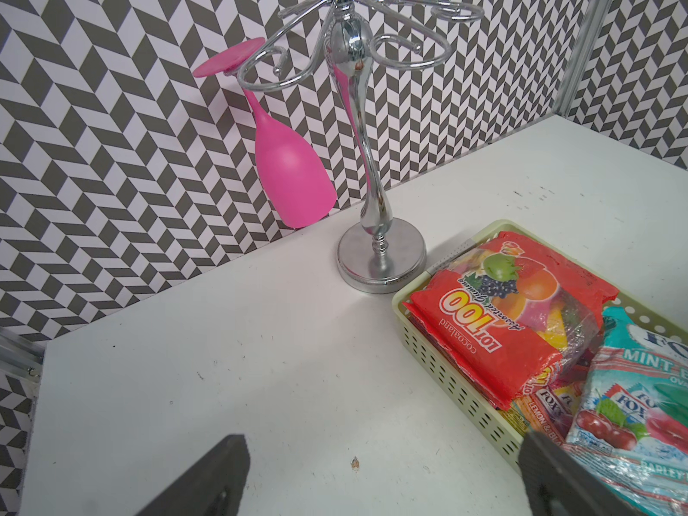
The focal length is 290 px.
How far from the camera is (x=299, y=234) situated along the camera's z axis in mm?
554

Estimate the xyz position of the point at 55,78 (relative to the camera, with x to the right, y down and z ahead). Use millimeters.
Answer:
(-291, -169, 337)

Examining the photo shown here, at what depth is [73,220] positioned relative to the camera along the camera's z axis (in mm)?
412

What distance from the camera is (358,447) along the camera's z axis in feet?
1.012

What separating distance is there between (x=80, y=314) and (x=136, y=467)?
0.257 meters

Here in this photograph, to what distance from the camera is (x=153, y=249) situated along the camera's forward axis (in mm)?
473

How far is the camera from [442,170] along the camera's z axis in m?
0.617

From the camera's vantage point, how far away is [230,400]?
0.370 m

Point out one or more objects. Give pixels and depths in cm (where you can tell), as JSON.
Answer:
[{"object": "pink glass", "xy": [289, 170]}, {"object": "red bag", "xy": [513, 321], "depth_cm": 25.7}, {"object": "orange bag", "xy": [550, 402], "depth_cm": 23.4}, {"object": "chrome stand", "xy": [381, 254], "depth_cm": 45.7}, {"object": "pale-green basket", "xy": [446, 357], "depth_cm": 27.7}]

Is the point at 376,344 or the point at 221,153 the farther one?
the point at 221,153

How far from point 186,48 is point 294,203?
0.654 feet

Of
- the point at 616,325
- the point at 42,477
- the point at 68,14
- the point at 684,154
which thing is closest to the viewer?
the point at 616,325

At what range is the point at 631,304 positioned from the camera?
11.29 inches

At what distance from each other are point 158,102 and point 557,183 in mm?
659

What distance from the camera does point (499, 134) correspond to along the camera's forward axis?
0.680 metres

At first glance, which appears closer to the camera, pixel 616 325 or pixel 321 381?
pixel 616 325

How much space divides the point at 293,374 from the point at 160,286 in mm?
289

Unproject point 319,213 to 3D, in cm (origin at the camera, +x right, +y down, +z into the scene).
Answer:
(-2.9, -5.3, 39.1)
